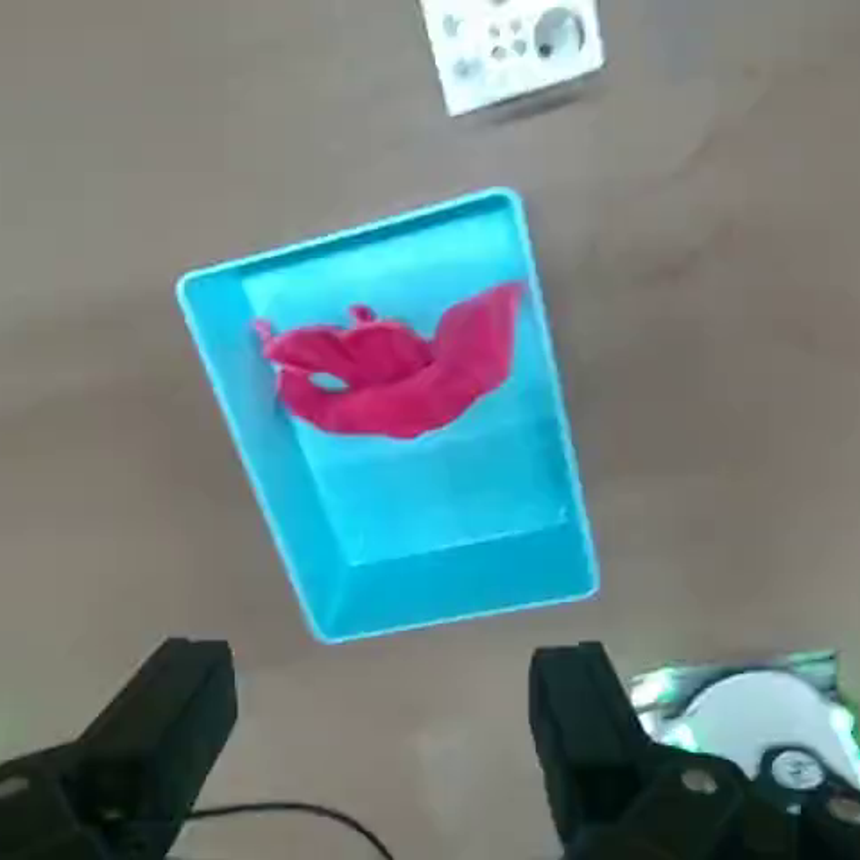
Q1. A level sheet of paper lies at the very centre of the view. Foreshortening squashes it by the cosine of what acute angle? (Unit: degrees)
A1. 23

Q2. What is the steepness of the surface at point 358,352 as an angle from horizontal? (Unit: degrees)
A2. 14

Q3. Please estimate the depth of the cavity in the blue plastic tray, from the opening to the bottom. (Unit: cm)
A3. 9.6

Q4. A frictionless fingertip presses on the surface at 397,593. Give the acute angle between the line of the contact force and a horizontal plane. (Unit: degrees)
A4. 3

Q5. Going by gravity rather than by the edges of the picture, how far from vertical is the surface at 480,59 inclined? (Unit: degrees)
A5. 89

